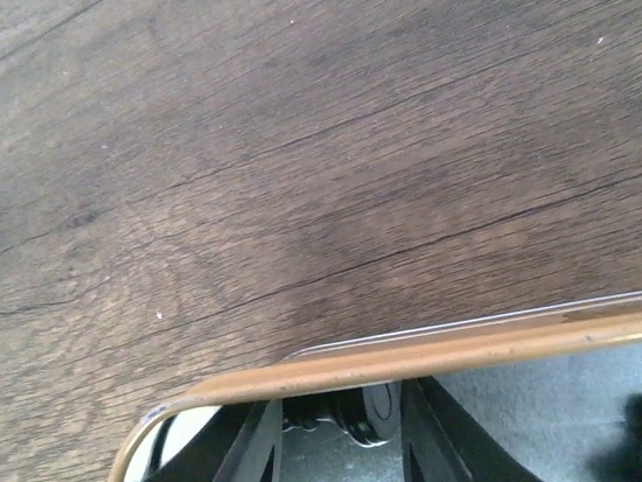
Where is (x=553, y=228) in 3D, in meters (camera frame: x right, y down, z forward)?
(0.056, -0.003, 0.108)

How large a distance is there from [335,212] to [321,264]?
0.015 metres

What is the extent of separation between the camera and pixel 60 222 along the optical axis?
0.509 ft

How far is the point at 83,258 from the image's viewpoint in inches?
5.93

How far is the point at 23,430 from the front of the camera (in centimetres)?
15.0

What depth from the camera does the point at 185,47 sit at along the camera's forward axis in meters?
0.147

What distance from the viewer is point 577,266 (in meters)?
0.106

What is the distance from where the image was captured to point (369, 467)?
11.2 cm

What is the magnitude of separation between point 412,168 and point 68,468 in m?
0.139

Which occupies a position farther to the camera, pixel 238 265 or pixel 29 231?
pixel 29 231

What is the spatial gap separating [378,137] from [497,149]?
31 mm

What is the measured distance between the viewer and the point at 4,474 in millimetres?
151

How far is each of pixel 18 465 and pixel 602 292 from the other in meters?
0.180

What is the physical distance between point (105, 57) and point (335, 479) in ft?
0.499

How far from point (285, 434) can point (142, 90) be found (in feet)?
0.381

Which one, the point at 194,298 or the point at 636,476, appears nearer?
the point at 636,476

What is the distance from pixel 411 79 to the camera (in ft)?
0.404

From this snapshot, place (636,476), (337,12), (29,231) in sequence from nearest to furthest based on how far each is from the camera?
(636,476)
(337,12)
(29,231)

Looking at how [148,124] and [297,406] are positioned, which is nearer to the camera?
[297,406]

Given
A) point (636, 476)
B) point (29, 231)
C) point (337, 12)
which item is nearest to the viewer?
point (636, 476)

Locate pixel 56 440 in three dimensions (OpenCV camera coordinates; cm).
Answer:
(-8.4, 6.3, 14.6)

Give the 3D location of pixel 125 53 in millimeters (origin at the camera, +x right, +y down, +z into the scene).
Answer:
(-66, -64, 155)

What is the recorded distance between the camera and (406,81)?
12.3 centimetres
